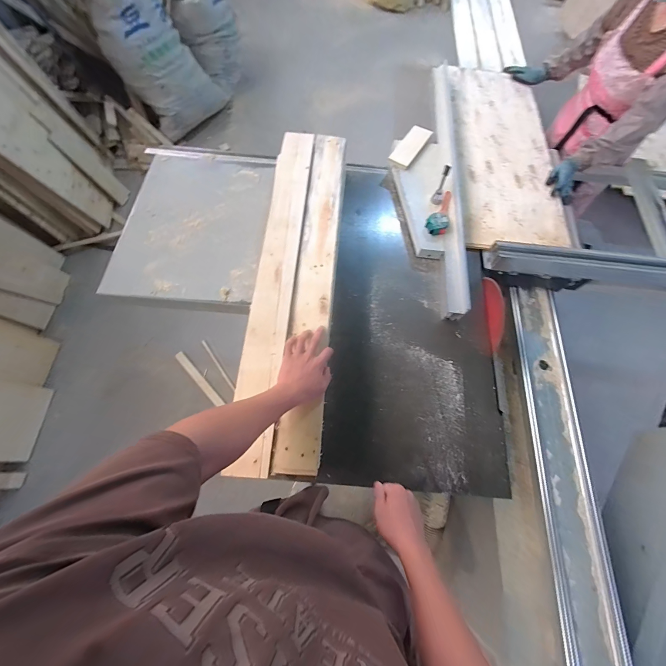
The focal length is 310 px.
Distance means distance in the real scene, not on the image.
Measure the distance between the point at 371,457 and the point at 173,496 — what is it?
0.508 metres

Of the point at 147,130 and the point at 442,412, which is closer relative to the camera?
the point at 442,412

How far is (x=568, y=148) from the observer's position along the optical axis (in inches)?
47.55

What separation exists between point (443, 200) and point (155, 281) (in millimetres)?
857

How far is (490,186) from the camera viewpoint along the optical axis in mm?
1028

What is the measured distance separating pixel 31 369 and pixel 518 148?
1.839 m

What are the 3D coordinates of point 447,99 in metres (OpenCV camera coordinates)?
(0.399, -0.808, 1.053)

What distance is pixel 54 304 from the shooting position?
41.91 inches

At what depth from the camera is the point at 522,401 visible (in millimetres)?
932

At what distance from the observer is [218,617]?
20.7 centimetres

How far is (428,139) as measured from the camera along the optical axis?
1003 millimetres

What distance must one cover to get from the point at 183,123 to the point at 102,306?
104.7 cm

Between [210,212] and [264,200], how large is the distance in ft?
0.528

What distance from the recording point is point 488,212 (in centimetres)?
100.5

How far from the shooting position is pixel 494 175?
3.435 ft

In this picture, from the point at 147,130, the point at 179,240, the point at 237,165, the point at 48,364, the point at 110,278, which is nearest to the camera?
the point at 110,278

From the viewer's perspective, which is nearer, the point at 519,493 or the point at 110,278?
the point at 110,278

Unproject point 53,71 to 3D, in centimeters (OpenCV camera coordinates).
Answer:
(-93.3, -87.6, 103.7)

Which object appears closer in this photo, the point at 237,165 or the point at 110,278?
the point at 110,278

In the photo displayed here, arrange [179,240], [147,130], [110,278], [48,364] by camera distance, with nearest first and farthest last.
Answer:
[110,278] < [179,240] < [48,364] < [147,130]

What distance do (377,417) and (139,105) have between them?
5.454 feet

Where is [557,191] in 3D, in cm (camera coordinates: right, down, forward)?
(76.2, -48.1, 102.5)

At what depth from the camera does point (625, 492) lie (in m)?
1.177
